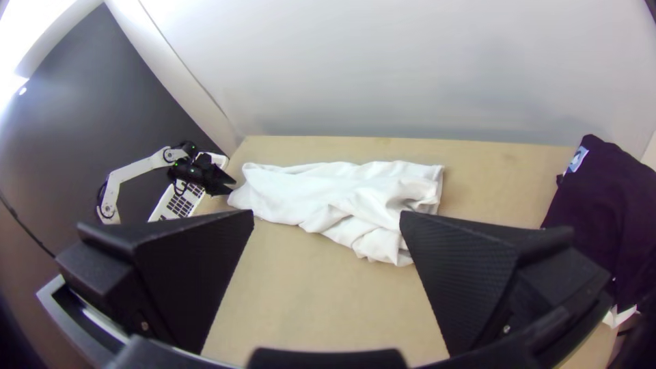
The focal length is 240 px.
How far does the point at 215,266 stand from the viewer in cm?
6.9

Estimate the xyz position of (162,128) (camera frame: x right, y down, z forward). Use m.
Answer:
(-1.189, -0.200, 1.374)

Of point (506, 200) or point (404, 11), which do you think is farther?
point (404, 11)

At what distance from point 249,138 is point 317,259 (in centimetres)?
62.6

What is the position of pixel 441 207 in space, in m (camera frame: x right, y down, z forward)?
(0.207, 0.093, 0.390)

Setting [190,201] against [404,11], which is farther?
[190,201]

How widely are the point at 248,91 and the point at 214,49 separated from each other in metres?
0.235

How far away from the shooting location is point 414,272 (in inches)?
13.20

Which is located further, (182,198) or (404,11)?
(182,198)

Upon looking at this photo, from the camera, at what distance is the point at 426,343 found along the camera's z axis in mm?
245

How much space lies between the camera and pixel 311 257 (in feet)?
1.446

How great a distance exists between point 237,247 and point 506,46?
1.812ft

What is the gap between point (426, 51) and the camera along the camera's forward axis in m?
0.462

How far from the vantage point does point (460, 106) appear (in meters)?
0.528

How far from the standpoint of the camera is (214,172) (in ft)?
1.998

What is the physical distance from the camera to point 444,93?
1.721ft

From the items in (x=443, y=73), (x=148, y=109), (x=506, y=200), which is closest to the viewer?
(x=506, y=200)

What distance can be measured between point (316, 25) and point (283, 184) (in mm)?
418

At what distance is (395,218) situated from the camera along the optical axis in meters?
0.342

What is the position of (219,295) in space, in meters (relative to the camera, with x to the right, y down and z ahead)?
(-0.041, 0.052, 0.070)

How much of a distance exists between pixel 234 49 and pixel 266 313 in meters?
0.816

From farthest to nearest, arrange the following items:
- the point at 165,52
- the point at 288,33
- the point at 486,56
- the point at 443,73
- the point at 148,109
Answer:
the point at 148,109
the point at 165,52
the point at 288,33
the point at 443,73
the point at 486,56

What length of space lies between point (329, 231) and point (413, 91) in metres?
0.407
